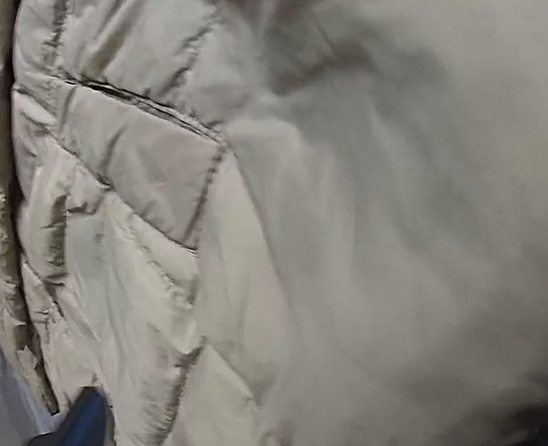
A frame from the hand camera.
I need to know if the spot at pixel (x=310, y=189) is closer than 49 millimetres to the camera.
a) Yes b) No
b) No
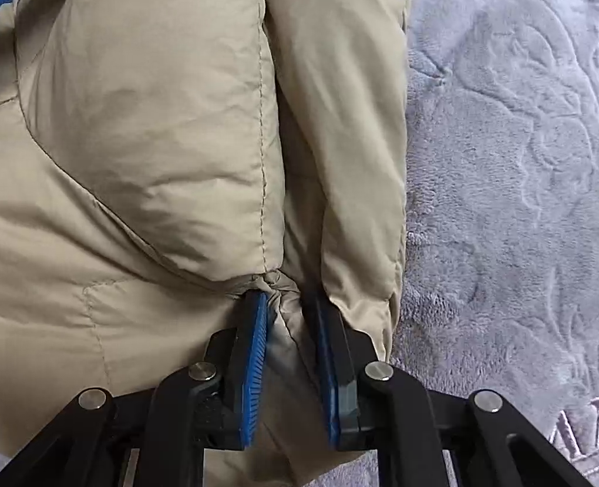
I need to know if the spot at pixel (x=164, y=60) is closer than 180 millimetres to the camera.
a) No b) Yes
b) Yes
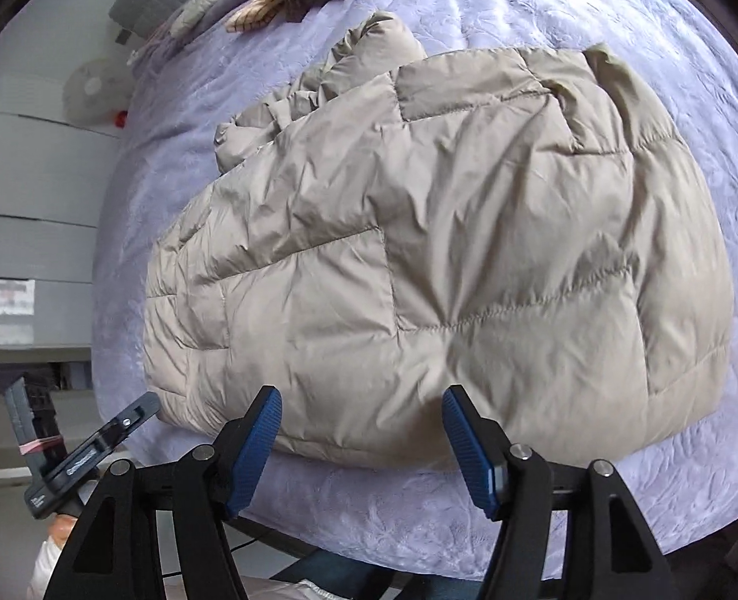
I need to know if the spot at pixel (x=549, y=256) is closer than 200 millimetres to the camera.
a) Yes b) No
a) Yes
